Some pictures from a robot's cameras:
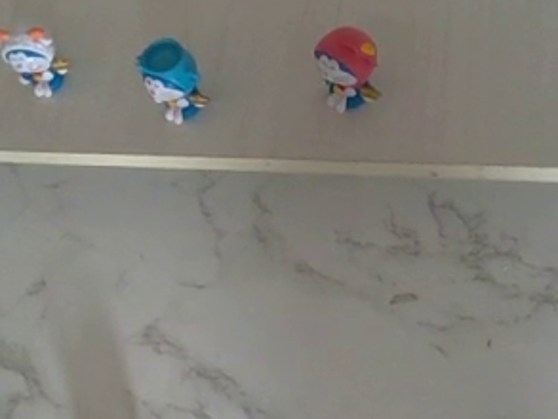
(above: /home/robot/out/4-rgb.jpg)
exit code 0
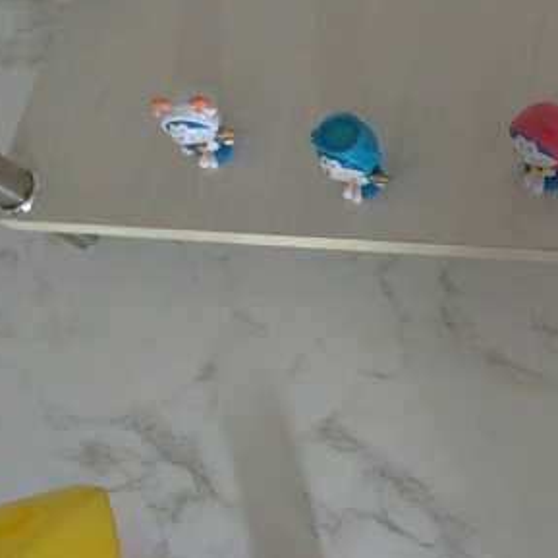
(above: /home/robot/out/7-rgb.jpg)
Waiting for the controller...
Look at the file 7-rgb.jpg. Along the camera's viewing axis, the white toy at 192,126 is 15.1 inches out.
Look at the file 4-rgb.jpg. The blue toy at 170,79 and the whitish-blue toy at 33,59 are 3.6 inches apart.
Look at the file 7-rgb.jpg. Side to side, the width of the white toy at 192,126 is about 1.2 inches.
